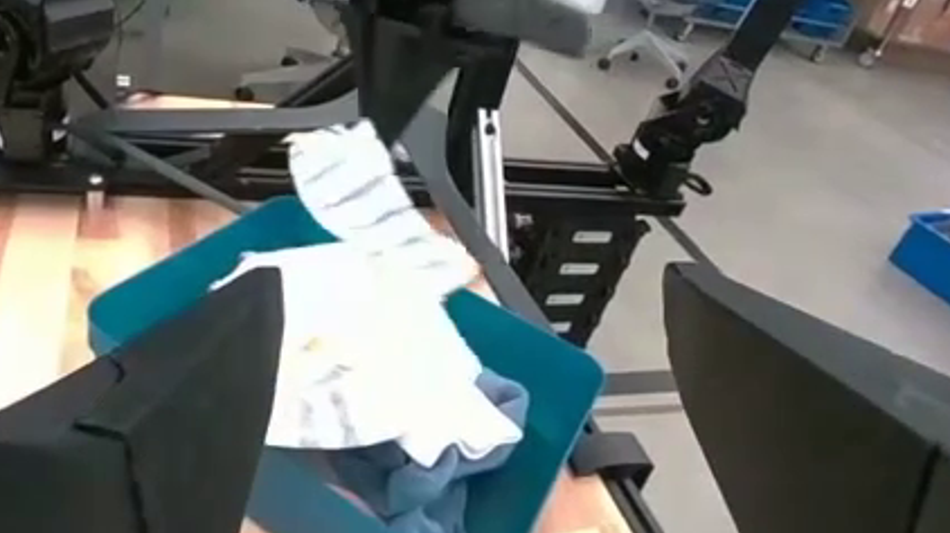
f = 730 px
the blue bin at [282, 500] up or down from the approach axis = down
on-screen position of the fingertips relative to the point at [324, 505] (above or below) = above
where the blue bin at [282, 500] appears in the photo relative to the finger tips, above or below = below
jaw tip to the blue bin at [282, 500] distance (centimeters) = 29.9
